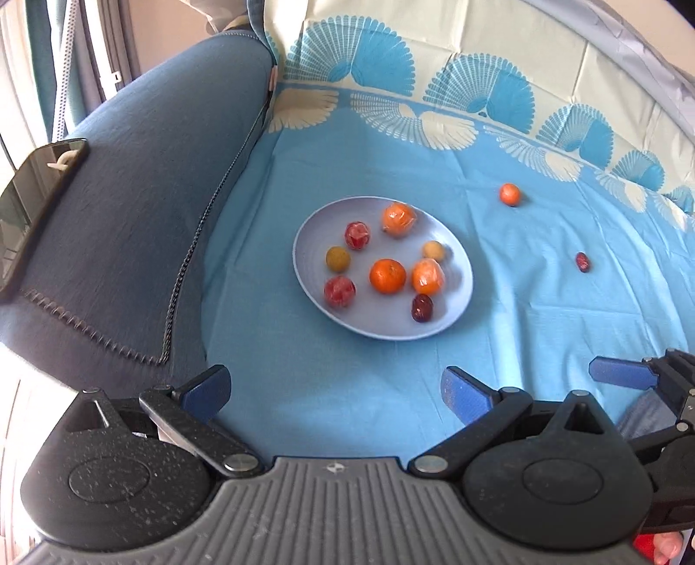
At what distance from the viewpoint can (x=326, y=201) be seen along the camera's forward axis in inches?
16.31

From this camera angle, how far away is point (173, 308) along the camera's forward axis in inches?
9.99

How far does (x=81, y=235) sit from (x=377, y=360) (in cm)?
27.2

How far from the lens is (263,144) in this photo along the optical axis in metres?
0.498

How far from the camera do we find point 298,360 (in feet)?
0.945

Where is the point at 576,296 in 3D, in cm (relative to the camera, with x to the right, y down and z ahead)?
(34.0, 0.8, 37.1)

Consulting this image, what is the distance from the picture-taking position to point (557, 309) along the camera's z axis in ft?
1.164

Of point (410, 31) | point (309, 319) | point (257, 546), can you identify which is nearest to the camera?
point (257, 546)

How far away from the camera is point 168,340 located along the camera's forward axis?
0.755ft

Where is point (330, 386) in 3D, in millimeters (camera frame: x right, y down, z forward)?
(-7, 85, 281)

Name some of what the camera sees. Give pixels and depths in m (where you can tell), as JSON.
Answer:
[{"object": "bare orange", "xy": [387, 276], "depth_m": 0.325}, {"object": "blue patterned sheet", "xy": [347, 383], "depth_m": 0.284}, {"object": "armrest", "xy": [143, 208], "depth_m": 0.223}, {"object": "phone", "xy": [32, 195]}, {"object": "wrapped orange", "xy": [399, 219], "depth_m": 0.373}, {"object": "loose date", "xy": [582, 261], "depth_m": 0.397}]

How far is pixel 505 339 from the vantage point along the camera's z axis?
1.054ft

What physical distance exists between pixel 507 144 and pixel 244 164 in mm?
544

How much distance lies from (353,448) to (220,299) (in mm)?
187

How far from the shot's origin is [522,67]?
496 millimetres

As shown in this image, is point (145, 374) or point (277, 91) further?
point (277, 91)

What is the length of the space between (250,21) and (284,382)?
65.8cm

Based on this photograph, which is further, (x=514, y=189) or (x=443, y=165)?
(x=443, y=165)
